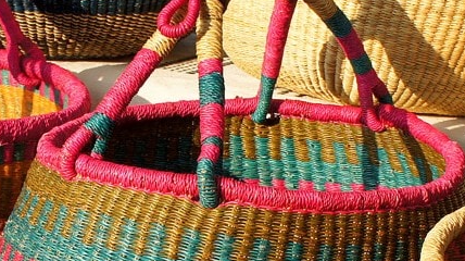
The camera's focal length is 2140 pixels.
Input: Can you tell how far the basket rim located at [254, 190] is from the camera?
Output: 5.5 ft
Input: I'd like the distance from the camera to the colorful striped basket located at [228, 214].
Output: 5.5 ft
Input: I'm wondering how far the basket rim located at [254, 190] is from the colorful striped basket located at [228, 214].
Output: 0.1 ft
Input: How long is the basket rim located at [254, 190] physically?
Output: 1.1 ft
